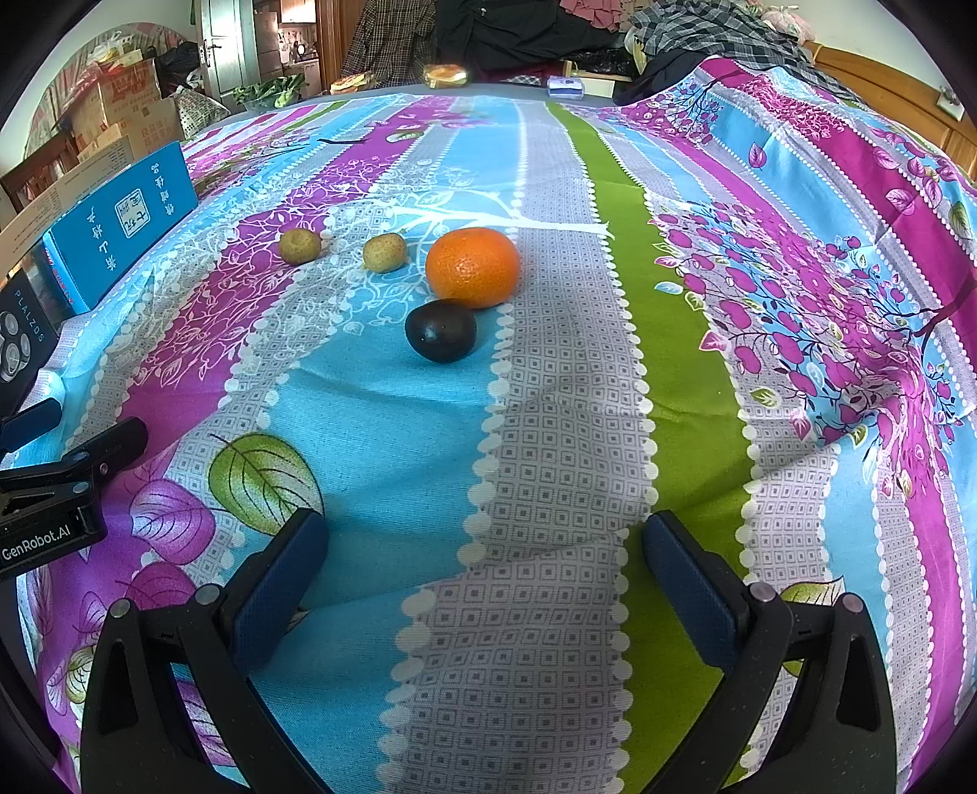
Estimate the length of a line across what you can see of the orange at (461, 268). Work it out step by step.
Physical size ≈ 4.1 cm
Edges: (425, 268), (519, 268)
Size in pixels = 519 - 425 = 94 px
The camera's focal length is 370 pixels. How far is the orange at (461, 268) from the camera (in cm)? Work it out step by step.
Distance from the camera = focal length × physical size / size in pixels = 370 × 4.1 / 94 = 16.1 cm
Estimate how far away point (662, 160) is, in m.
0.338
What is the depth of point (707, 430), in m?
0.124
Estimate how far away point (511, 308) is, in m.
0.161
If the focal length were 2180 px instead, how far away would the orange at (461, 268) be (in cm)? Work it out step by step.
Distance from the camera = focal length × physical size / size in pixels = 2180 × 4.1 / 94 = 95.1 cm
